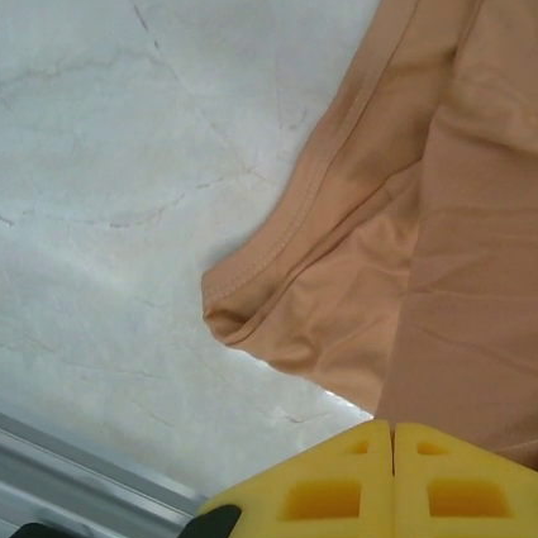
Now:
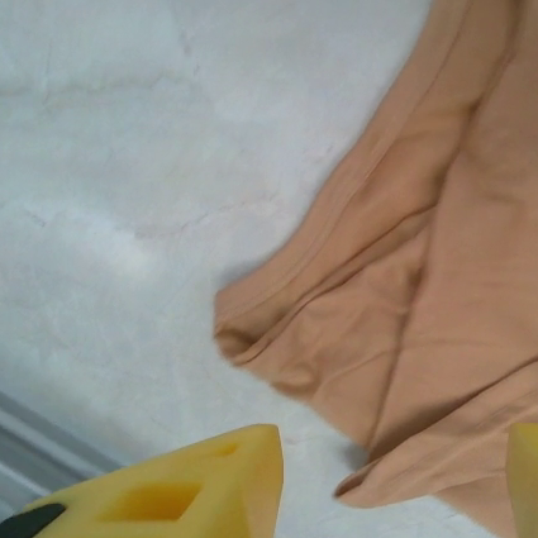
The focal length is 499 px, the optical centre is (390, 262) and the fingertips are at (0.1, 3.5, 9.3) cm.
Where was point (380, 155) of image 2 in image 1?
[357, 114]
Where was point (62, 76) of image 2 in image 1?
[13, 63]
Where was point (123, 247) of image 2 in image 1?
[99, 239]
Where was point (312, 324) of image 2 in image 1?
[305, 296]
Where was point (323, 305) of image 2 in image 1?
[314, 275]
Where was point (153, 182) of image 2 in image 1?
[124, 167]
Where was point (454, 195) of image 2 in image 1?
[440, 146]
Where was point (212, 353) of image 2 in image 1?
[204, 338]
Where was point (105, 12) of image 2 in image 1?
out of view
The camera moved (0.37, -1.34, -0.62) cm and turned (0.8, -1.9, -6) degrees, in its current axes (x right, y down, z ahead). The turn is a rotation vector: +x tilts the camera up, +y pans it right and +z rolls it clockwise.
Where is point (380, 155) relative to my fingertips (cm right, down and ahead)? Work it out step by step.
In image 1: (357, 114)
Lens distortion: small
Corrected for the turn = (357, 114) rotated by (-0.8, 1.9, 6) degrees = (389, 120)
Shift in y = 120 − 155 = -35 px
Pixels from centre = 120 − 262 = -142 px
Depth = (focal length × move down − pixels from centre × move ahead) / shift = (499 × (-1.34) − (-142) × (-0.62)) / (-35) = (-668.66 − 88.04) / (-35) = -756.7 / (-35) = 21.6 cm
Right of the camera = (x − centre x) × depth / focal length = (380 − 390) × 21.6 / 499 = -0.4 cm
Down from the camera = (y − centre y) × depth / focal length = (155 − 262) × 21.6 / 499 = -4.6 cm
From the fingertips = (right, down, depth) − fingertips = (-0.4, -4.6, 21.6) − (0.1, 3.5, 9.3) = (-0.5, -8.1, 12.3) cm
Between the fingers? no
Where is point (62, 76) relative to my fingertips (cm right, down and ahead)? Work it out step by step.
In image 1: (13, 63)
Lens distortion: small
Corrected for the turn = (13, 63) rotated by (-0.8, 1.9, 6) degrees = (62, 39)
Shift in y = 39 − 76 = -37 px
Pixels from centre = 39 − 262 = -223 px
Depth = (focal length × move down − pixels from centre × move ahead) / shift = (499 × (-1.34) − (-223) × (-0.62)) / (-37) = (-668.66 − 138.26) / (-37) = -806.92 / (-37) = 21.8 cm
Right of the camera ≈ -14.5 cm
Down from the camera ≈ -8.2 cm
From the fingertips = (right, down, depth) − fingertips = (-14.5, -8.2, 21.8) − (0.1, 3.5, 9.3) = (-14.6, -11.7, 12.5) cm
Between the fingers? no
